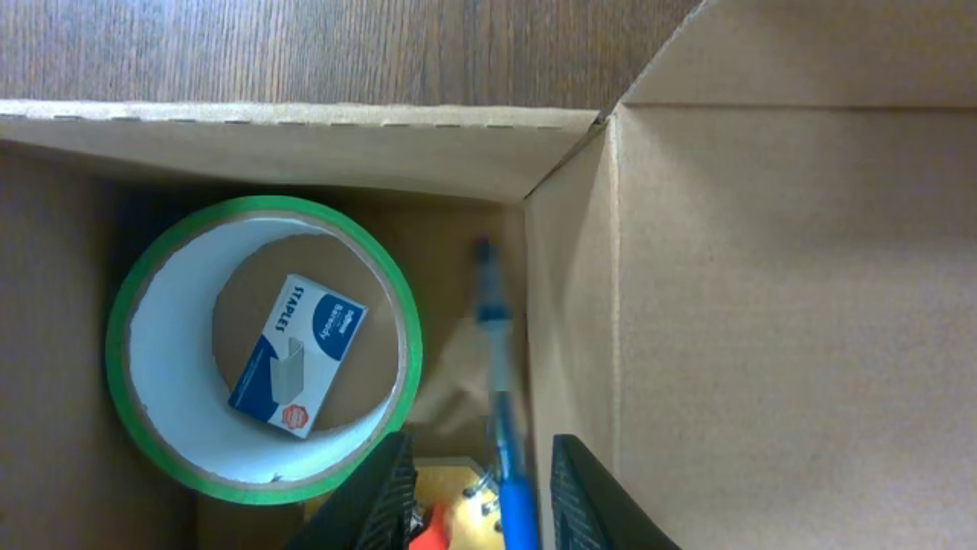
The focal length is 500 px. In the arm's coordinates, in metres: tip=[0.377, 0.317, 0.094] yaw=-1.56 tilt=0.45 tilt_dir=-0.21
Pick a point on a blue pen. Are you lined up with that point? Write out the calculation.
Blue pen: pixel (493, 315)
Going straight down, the gripper lands at: (457, 365)
Error right in the image ≈ 0.014 m
Error up in the image ≈ 0.020 m
Image right, in the arm's axes = (cos(yaw), sin(yaw)) = (cos(-1.56), sin(-1.56)) = (0.011, -1.000)
Image up, in the arm's axes = (-sin(yaw), cos(yaw)) = (1.000, 0.011)
Move = error right · image right + error up · image up = 0.014 · (0.011, -1.000) + 0.020 · (1.000, 0.011) = (0.020, -0.014) m
Target = tip + move = (0.377, 0.317) + (0.020, -0.014) = (0.397, 0.303) m
Length of the move = √(0.020² + (-0.014)²) = 0.024 m
Lined up (within 0.02 m)? 0.024 ≥ 0.02, so no
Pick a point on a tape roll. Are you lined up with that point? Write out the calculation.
Tape roll: pixel (249, 465)
Going straight down, the gripper lands at: (457, 365)
Error right in the image ≈ -0.066 m
Error up in the image ≈ -0.023 m
Image right, in the arm's axes = (cos(yaw), sin(yaw)) = (cos(-1.56), sin(-1.56)) = (0.011, -1.000)
Image up, in the arm's axes = (-sin(yaw), cos(yaw)) = (1.000, 0.011)
Move = error right · image right + error up · image up = -0.066 · (0.011, -1.000) + (-0.023) · (1.000, 0.011) = (-0.024, 0.066) m
Target = tip + move = (0.377, 0.317) + (-0.024, 0.066) = (0.353, 0.383) m
Length of the move = √((-0.024)² + 0.066²) = 0.070 m
Lined up (within 0.02 m)? 0.070 ≥ 0.02, so no
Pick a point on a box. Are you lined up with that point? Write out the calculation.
Box: pixel (313, 323)
Going straight down, the gripper lands at: (457, 365)
Error right in the image ≈ -0.053 m
Error up in the image ≈ 0.018 m
Image right, in the arm's axes = (cos(yaw), sin(yaw)) = (cos(-1.56), sin(-1.56)) = (0.011, -1.000)
Image up, in the arm's axes = (-sin(yaw), cos(yaw)) = (1.000, 0.011)
Move = error right · image right + error up · image up = -0.053 · (0.011, -1.000) + 0.018 · (1.000, 0.011) = (0.017, 0.053) m
Target = tip + move = (0.377, 0.317) + (0.017, 0.053) = (0.394, 0.370) m
Length of the move = √(0.017² + 0.053²) = 0.056 m
Lined up (within 0.02 m)? 0.056 ≥ 0.02, so no
